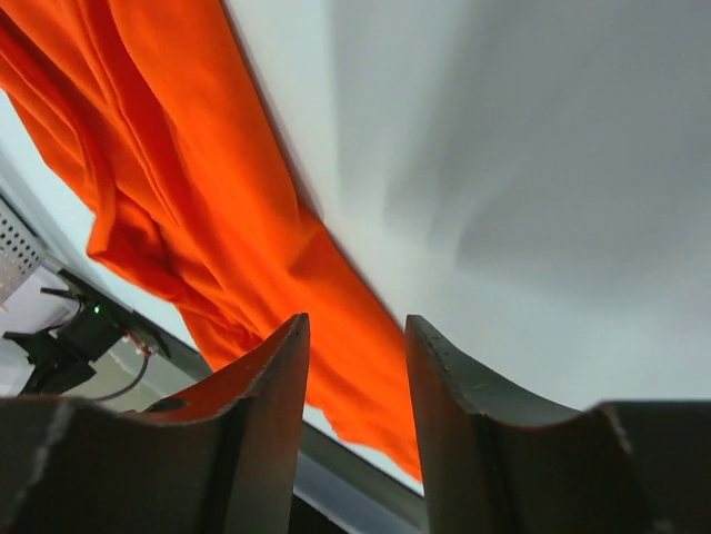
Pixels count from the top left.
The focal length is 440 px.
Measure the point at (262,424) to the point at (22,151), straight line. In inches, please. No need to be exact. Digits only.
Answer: 16
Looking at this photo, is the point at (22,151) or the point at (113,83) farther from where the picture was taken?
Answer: point at (22,151)
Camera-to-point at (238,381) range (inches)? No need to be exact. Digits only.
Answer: 3
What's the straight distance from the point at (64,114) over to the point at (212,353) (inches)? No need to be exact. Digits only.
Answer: 7
